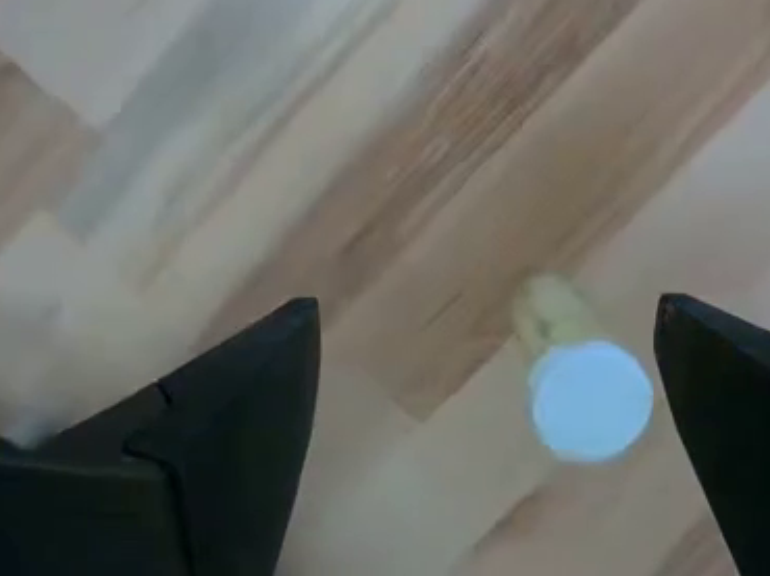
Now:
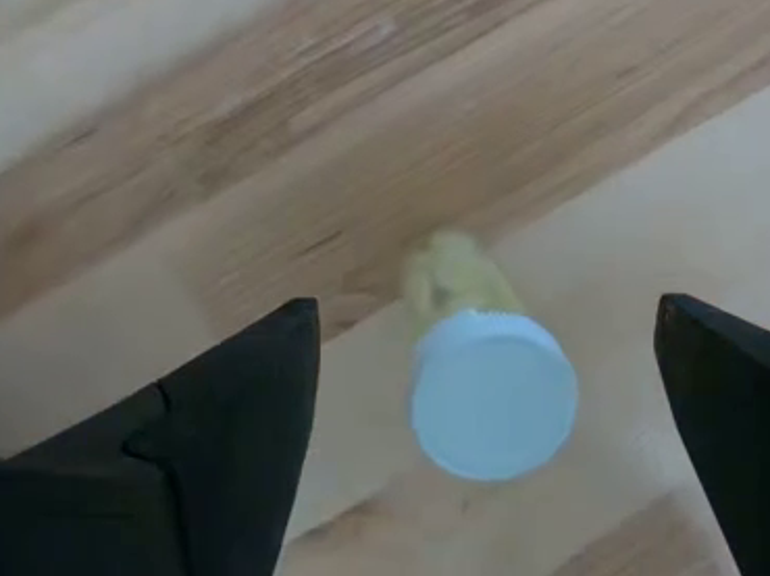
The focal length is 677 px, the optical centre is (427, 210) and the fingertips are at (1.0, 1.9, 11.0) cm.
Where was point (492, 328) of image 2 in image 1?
[582, 346]
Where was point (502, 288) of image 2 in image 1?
[586, 312]
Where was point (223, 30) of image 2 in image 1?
[333, 181]
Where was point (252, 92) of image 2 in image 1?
[365, 217]
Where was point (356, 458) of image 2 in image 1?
[514, 460]
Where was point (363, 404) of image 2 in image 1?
[507, 418]
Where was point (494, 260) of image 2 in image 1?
[576, 291]
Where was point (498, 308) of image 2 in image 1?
[585, 330]
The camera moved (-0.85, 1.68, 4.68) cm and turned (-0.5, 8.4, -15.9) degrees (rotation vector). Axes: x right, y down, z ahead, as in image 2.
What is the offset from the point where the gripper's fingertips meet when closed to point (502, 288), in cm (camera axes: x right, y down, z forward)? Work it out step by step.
Same point in image 1: (586, 312)
Lens distortion: small
Corrected for the turn = (586, 312) rotated by (0.5, -8.4, 15.9) degrees = (453, 329)
Shift in x = 453 - 502 = -49 px
Pixels from centre = 453 - 427 = 26 px
Depth = (focal length * move right - pixels from centre * move ahead) / shift = (677 * (-0.85) - 26 * 4.68) / (-49) = (-575.45 - 121.68) / (-49) = -697.13 / (-49) = 14.2 cm
Right of the camera = (x - centre x) * depth / focal length = (502 - 427) * 14.2 / 677 = 1.6 cm
Down from the camera = (y - centre y) * depth / focal length = (288 - 210) * 14.2 / 677 = 1.6 cm
From the fingertips = (right, down, depth) - fingertips = (1.6, 1.6, 14.2) - (1.0, 1.9, 11.0) = (0.6, -0.3, 3.2) cm
If I closed now, would that point be between the fingertips? no
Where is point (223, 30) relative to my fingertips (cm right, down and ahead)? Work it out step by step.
Same point in image 1: (333, 181)
Lens distortion: small
Corrected for the turn = (333, 181) rotated by (0.5, -8.4, 15.9) degrees = (243, 135)
Shift in y = 135 - 30 = 105 px
Pixels from centre = 135 - 210 = -75 px
Depth = (focal length * move down - pixels from centre * move ahead) / shift = (677 * 1.68 - (-75) * 4.68) / 105 = (1137.36 - (-351)) / 105 = 1488.36 / 105 = 14.2 cm
Right of the camera = (x - centre x) * depth / focal length = (223 - 427) * 14.2 / 677 = -4.3 cm
Down from the camera = (y - centre y) * depth / focal length = (30 - 210) * 14.2 / 677 = -3.8 cm
From the fingertips = (right, down, depth) - fingertips = (-4.3, -3.8, 14.2) - (1.0, 1.9, 11.0) = (-5.3, -5.7, 3.2) cm
If I closed now, would that point be between the fingertips? no
